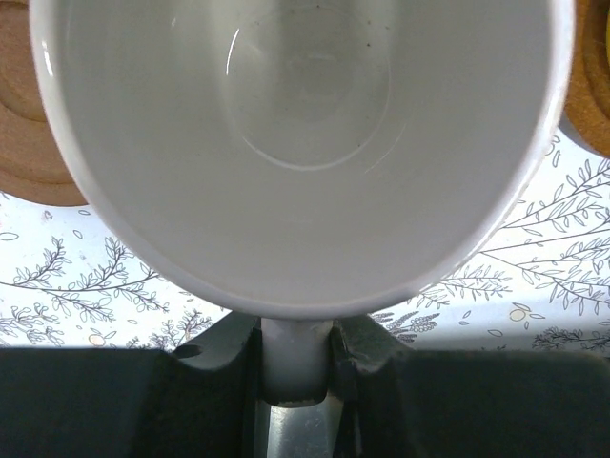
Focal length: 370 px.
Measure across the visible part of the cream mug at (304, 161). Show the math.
Real span: about 8.5 cm
Edges: (66, 161), (538, 161)
Span in the image = 538 - 66 = 472 px
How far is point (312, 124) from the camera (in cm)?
13.4
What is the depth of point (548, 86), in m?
0.06
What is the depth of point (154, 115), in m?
0.09
